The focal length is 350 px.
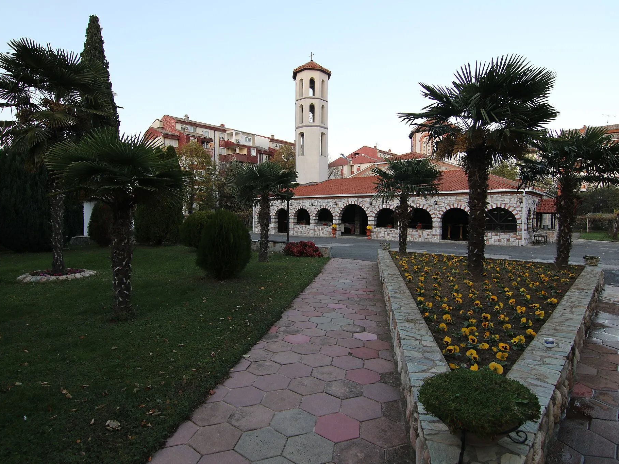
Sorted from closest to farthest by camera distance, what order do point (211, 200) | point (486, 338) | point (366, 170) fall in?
point (486, 338) < point (211, 200) < point (366, 170)

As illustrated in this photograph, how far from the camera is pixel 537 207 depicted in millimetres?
21976

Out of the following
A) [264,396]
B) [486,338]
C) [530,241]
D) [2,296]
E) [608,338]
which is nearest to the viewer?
[264,396]

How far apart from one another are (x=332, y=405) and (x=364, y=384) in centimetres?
47

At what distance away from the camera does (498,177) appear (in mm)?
21347

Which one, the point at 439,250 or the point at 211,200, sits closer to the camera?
the point at 439,250

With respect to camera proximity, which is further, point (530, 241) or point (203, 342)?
point (530, 241)

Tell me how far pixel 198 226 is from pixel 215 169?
17.4m

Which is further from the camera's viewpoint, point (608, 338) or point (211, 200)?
point (211, 200)

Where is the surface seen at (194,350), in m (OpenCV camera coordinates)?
(-1.29, 1.34, 3.87)

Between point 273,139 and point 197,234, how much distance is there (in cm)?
5615

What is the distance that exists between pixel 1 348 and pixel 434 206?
20.7 m

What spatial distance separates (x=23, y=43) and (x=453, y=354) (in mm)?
9363

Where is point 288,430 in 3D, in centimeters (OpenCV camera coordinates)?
(-15, 149, 259)

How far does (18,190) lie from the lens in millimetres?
12141

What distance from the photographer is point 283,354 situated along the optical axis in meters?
3.99

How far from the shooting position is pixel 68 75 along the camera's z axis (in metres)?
7.53

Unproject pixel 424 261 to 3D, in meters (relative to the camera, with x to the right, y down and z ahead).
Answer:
(3.09, 0.81, 9.28)

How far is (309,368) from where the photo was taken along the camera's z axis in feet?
11.9

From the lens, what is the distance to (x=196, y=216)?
1310 centimetres

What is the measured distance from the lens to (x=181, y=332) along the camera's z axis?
4443mm

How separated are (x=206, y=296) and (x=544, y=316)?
5.29 meters

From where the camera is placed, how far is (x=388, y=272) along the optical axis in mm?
7536
